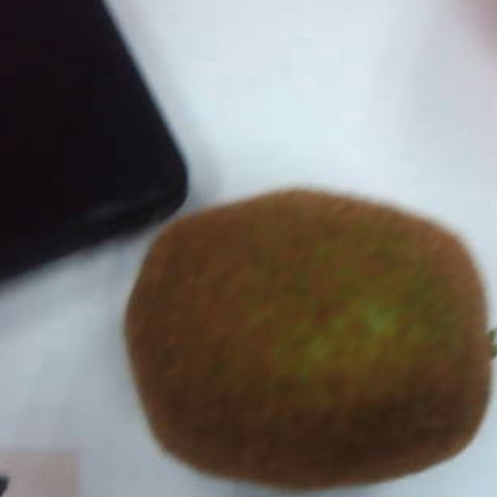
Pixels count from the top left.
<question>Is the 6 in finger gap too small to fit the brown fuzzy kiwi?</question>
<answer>No</answer>
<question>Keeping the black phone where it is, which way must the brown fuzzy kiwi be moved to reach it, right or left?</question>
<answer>left</answer>
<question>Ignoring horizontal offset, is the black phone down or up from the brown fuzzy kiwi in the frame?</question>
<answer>up</answer>
